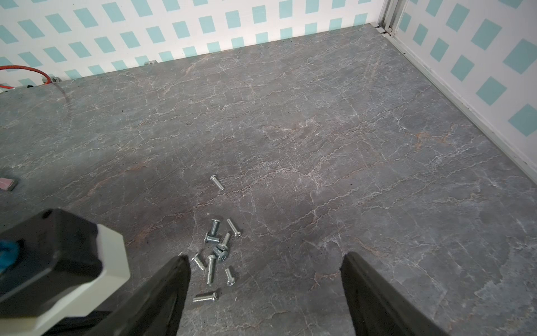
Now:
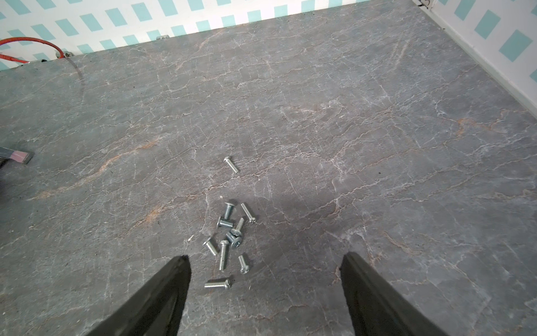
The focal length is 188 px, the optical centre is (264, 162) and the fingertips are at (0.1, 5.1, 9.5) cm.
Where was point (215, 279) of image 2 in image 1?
[202, 293]
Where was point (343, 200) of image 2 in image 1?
[320, 211]
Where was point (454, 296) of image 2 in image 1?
[416, 291]
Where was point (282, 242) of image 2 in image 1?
[266, 254]
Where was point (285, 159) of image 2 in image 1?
[267, 175]
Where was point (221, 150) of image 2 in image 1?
[207, 169]
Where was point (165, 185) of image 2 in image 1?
[154, 205]
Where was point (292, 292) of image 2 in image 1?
[275, 300]
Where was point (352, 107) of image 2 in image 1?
[327, 125]
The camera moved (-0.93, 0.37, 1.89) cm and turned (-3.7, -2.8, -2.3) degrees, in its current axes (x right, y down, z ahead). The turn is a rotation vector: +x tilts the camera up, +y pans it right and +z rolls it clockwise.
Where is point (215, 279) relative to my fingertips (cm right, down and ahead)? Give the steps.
Match in image 1: (202, 293)
Lens distortion: small
With the camera's turn undone = (202, 293) rotated by (3.7, 2.8, 2.3) degrees = (210, 272)
Parallax in y = 272 - 279 = -7 px, too small to triangulate
Depth ≈ 16.8 cm
Right of the camera ≈ -4.4 cm
Down from the camera ≈ 9.8 cm
From the fingertips = (right, down, depth) - fingertips = (-4.4, 9.8, 16.8) - (0.1, 5.1, 9.5) = (-4.5, 4.7, 7.3) cm
Between the fingers? no
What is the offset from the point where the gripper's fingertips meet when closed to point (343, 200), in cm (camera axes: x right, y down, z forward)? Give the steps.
Match in image 1: (320, 211)
Lens distortion: small
With the camera's turn undone = (320, 211) rotated by (3.7, 2.8, 2.3) degrees = (327, 201)
Parallax in x = 327 - 343 = -16 px
Pixels from centre = 327 - 264 = 63 px
Depth = (focal length * move right - pixels from centre * move ahead) / parallax = (188 * (-0.93) - 63 * 1.89) / (-16) = (-174.84 - 119.07) / (-16) = -293.91 / (-16) = 18.4 cm
Right of the camera ≈ 7.7 cm
Down from the camera ≈ 3.5 cm
From the fingertips = (right, down, depth) - fingertips = (7.7, 3.5, 18.4) - (0.1, 5.1, 9.5) = (7.6, -1.6, 8.9) cm
Between the fingers? no
